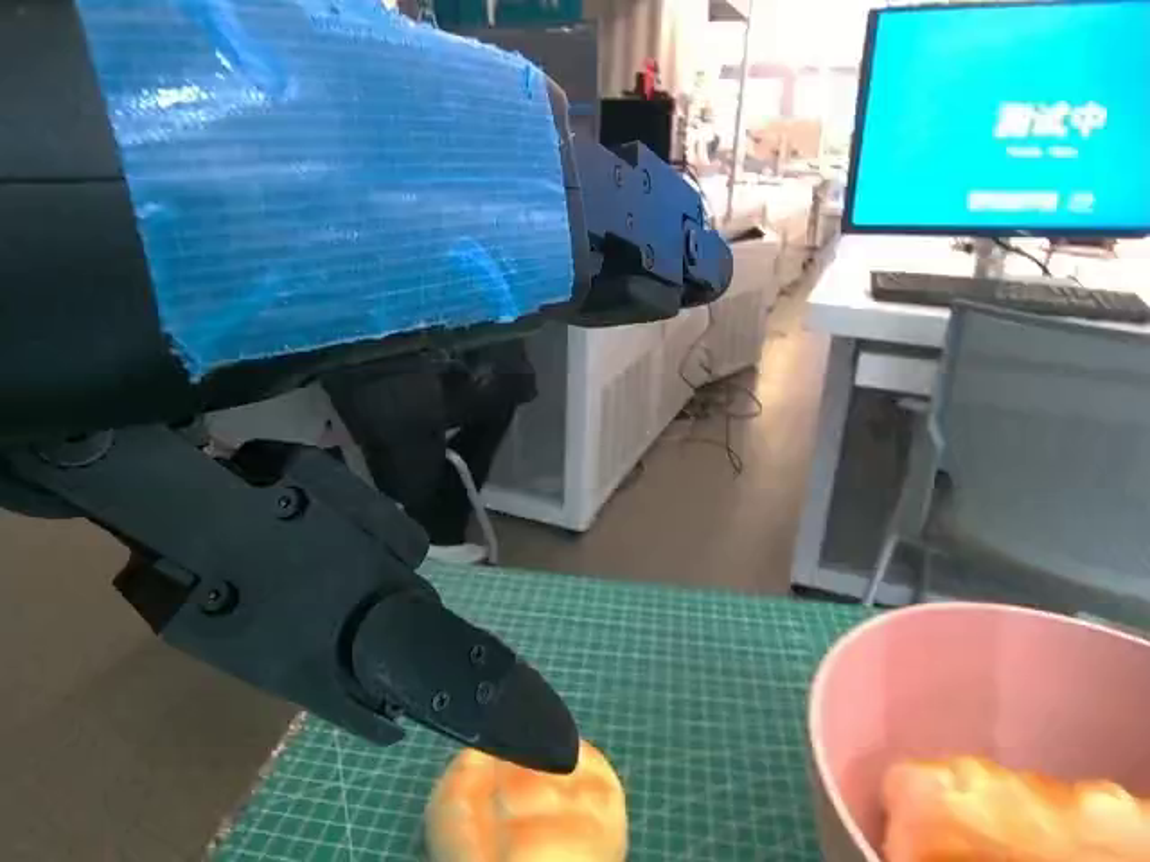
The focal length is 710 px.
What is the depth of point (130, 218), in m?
0.05
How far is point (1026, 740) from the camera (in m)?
0.30
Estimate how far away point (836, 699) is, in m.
0.28
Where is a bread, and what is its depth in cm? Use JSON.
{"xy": [493, 809], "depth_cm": 25.8}
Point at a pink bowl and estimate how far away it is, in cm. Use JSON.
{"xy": [1032, 690], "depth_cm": 30.3}
